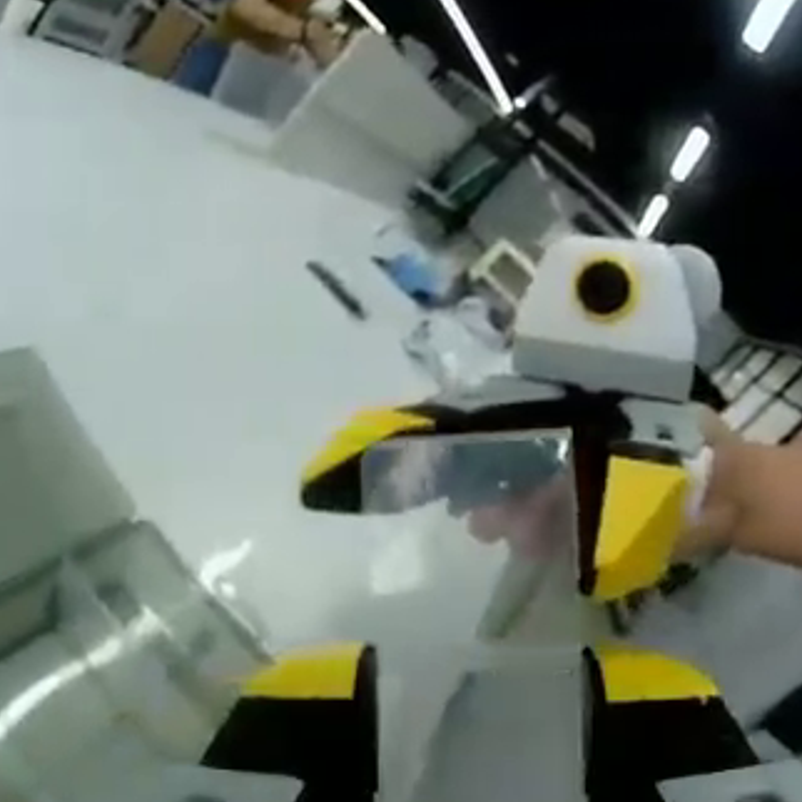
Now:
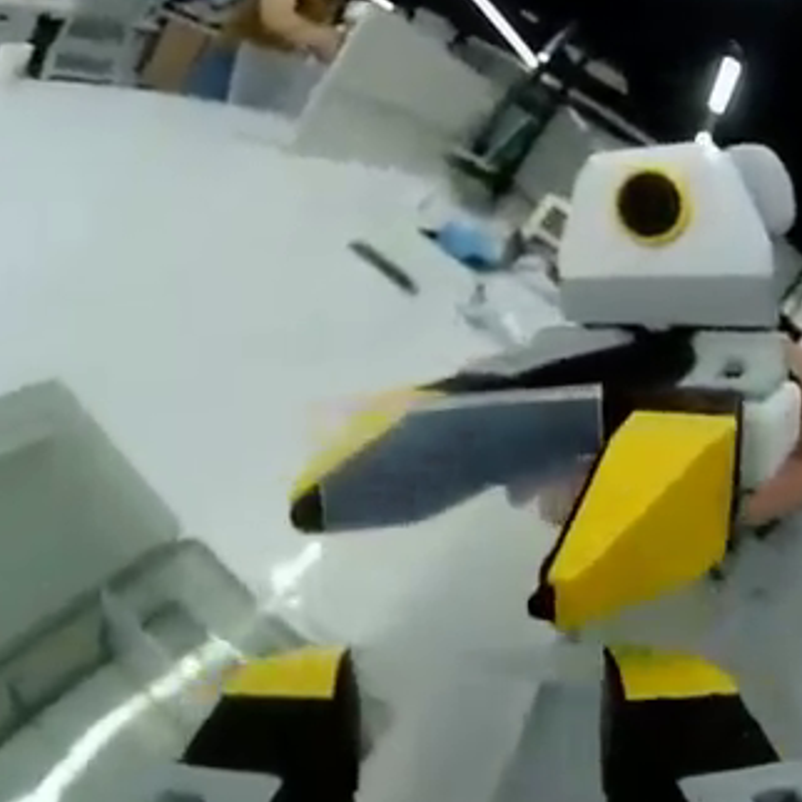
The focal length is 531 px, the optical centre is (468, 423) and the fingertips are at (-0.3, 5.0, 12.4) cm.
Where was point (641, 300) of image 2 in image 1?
[584, 365]
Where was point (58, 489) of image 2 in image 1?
[21, 455]
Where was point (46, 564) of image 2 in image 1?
[3, 526]
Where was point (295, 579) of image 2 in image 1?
[227, 570]
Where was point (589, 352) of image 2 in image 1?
[534, 401]
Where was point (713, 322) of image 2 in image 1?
[641, 392]
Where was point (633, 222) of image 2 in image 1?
[588, 301]
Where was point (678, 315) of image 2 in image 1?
[613, 382]
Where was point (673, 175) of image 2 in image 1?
[627, 266]
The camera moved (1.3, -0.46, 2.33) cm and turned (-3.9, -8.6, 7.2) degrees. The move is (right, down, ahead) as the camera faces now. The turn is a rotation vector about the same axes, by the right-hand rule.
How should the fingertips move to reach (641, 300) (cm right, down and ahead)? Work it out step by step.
In image 1: (584, 365)
Lens distortion: too large to triangulate
Depth ≈ 17.2 cm
Right of the camera ≈ 5.9 cm
Down from the camera ≈ -4.2 cm
Offset = (right, down, depth) − fingertips = (5.9, -4.2, 17.2) − (-0.3, 5.0, 12.4) = (6.2, -9.2, 4.8) cm
Would closing now pinch that exact spot? no
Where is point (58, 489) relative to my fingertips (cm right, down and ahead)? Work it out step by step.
In image 1: (21, 455)
Lens distortion: too large to triangulate
Depth ≈ 19.8 cm
Right of the camera ≈ -19.7 cm
Down from the camera ≈ 3.2 cm
Offset = (right, down, depth) − fingertips = (-19.7, 3.2, 19.8) − (-0.3, 5.0, 12.4) = (-19.4, -1.8, 7.4) cm
Would closing now pinch that exact spot? no
